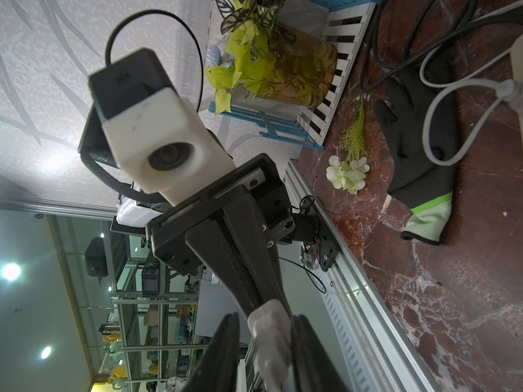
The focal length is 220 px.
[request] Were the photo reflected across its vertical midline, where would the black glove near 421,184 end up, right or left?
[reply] Left
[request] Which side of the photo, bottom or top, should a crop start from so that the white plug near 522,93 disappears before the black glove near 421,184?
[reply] Top
